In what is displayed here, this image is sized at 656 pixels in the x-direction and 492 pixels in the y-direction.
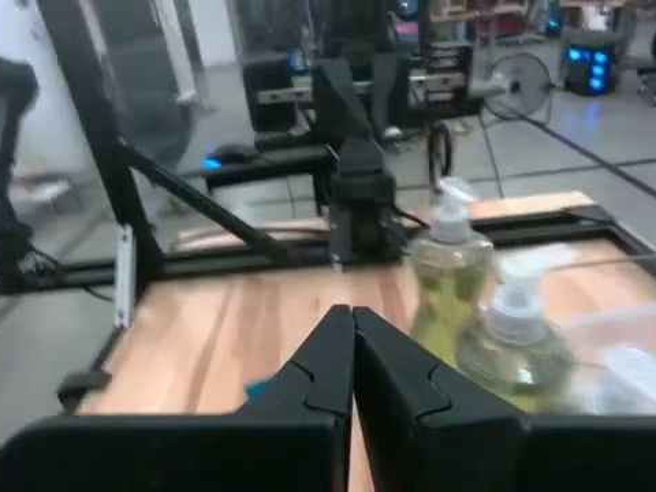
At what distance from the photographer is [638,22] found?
4.794 meters

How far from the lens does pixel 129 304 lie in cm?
63.8

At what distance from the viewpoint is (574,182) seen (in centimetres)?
301.5

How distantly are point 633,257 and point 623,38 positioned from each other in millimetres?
5111

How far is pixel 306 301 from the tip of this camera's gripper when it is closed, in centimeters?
54.0

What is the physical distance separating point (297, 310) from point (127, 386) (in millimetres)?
238

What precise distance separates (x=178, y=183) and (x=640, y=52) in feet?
18.905

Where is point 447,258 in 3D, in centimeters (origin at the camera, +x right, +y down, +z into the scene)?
(8.7, 1.0, 33.0)

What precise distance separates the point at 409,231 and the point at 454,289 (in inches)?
17.27

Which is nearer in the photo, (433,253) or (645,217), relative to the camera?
(433,253)

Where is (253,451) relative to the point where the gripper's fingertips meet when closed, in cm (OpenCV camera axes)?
(-1.1, -0.3, -7.4)

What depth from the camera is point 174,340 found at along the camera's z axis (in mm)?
597

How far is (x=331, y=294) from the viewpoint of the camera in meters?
0.651

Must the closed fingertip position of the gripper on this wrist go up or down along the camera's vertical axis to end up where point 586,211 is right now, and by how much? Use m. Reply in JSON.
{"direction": "up", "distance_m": 0.076}

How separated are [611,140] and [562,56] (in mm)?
1795

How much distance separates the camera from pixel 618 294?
582 millimetres

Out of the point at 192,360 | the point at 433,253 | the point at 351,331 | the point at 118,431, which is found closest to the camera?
the point at 118,431

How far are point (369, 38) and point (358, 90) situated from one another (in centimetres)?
4.5

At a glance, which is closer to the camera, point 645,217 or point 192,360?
point 192,360

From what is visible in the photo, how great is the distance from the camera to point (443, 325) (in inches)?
13.64

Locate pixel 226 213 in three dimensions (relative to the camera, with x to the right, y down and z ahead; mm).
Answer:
(-158, -50, 680)

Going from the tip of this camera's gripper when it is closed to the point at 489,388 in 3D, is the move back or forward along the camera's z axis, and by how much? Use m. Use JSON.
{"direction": "forward", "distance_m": 0.134}

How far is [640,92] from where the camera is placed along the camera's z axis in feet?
15.072

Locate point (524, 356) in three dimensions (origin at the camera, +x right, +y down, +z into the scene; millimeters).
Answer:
(104, 59, 240)

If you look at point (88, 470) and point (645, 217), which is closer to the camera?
point (88, 470)

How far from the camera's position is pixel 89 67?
1.819 ft

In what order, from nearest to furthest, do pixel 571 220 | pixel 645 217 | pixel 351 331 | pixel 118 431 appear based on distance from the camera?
pixel 118 431, pixel 351 331, pixel 571 220, pixel 645 217
